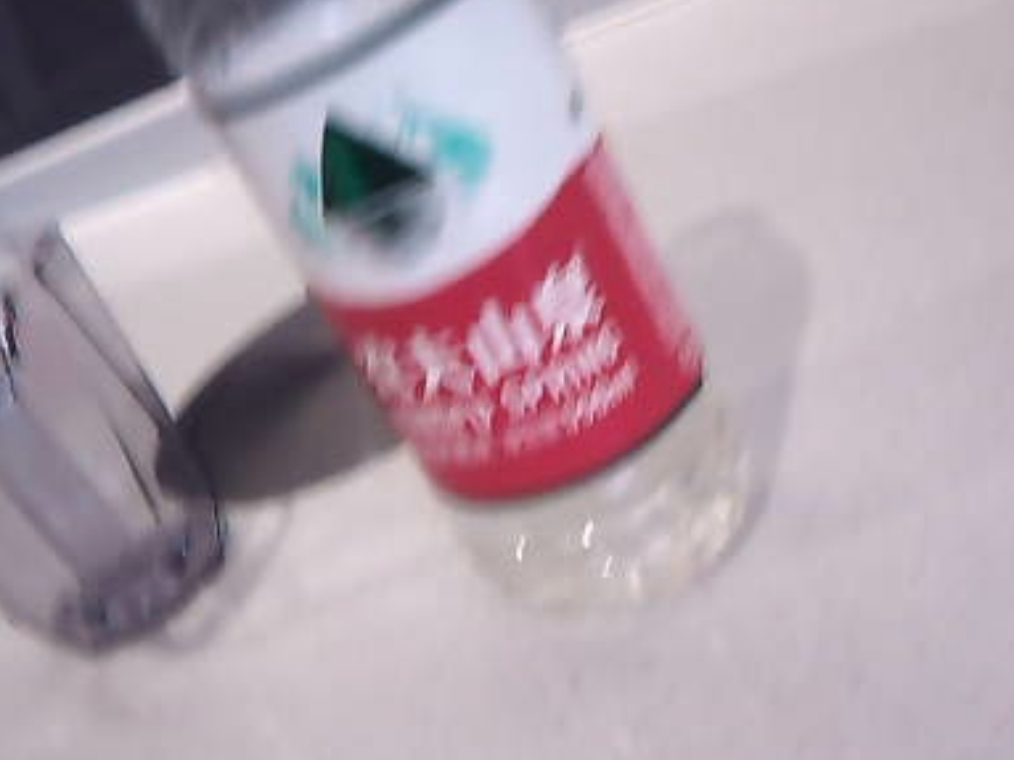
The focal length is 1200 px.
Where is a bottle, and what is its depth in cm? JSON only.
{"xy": [348, 14], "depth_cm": 19.4}
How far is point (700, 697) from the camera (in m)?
0.23
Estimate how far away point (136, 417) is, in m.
0.34
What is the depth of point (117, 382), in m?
0.34
